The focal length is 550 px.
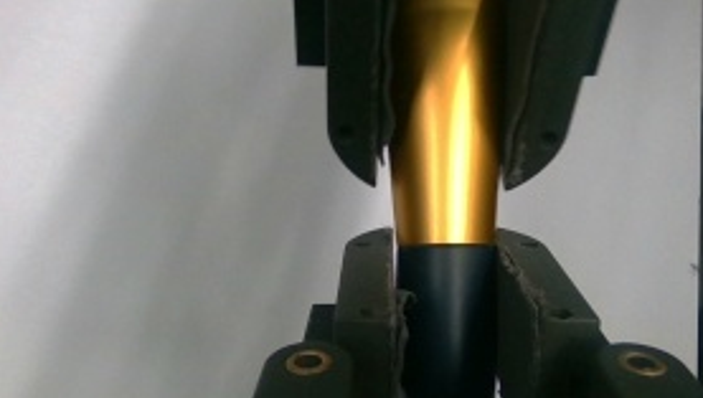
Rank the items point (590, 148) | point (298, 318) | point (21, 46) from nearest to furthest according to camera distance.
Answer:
point (298, 318)
point (590, 148)
point (21, 46)

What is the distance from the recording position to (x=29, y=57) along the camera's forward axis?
0.23 metres

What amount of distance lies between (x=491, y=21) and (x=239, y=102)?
14.8 cm

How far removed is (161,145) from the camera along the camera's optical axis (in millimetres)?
206

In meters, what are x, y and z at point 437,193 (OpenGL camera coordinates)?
(0.013, 0.001, -0.082)

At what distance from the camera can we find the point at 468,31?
0.253ft

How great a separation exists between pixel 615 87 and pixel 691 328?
0.310 ft

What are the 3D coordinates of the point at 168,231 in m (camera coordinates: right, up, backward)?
(-0.062, -0.012, -0.192)

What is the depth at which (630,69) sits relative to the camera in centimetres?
21.1

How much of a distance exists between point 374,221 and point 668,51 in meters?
0.14

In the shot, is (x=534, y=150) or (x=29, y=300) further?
(x=29, y=300)

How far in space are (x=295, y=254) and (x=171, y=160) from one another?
0.190ft

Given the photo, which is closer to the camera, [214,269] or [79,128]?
[214,269]

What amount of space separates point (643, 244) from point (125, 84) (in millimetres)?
197

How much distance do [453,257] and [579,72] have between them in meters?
0.04

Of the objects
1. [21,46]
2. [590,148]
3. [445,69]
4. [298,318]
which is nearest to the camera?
[445,69]

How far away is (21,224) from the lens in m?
0.20

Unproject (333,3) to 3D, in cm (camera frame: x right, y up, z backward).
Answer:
(-0.2, 2.3, -6.7)

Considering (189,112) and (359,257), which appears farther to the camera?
(189,112)

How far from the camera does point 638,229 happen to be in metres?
0.18

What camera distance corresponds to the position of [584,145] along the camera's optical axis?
0.20 meters

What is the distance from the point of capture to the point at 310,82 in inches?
8.45

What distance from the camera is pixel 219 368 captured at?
17.2 cm
